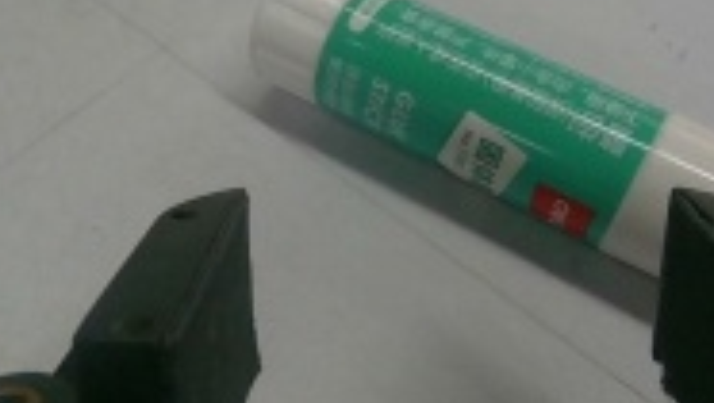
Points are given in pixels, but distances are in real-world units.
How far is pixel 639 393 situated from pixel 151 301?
0.297 feet

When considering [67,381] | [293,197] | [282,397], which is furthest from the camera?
[293,197]

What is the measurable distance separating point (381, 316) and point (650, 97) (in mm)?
74

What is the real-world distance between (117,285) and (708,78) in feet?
0.451

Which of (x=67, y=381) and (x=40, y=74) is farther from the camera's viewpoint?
(x=40, y=74)

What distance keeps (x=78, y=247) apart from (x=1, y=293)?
0.57 inches

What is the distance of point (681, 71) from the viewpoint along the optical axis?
6.79 inches

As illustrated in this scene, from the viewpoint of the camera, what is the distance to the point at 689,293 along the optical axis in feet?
0.300

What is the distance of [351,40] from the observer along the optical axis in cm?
14.3

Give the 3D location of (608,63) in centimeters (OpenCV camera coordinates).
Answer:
(5.3, -2.9, 17.3)

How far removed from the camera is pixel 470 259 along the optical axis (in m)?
0.148

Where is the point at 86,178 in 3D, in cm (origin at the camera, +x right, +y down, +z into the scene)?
(-5.0, -0.4, 15.6)

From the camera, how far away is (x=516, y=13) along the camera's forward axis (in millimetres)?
180

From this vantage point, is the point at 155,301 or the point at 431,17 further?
the point at 431,17

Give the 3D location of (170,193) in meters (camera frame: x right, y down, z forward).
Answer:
(-0.034, -0.001, 0.154)

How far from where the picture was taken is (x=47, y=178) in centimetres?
15.6

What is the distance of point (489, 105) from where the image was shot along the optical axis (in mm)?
136

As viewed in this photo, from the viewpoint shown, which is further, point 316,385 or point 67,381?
point 316,385

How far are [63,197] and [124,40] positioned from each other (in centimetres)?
3.9

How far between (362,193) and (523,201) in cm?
3.1

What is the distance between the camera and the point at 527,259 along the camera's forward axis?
0.148 m

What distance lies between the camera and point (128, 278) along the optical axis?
0.263ft

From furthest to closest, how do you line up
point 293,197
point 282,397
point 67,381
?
point 293,197 → point 282,397 → point 67,381
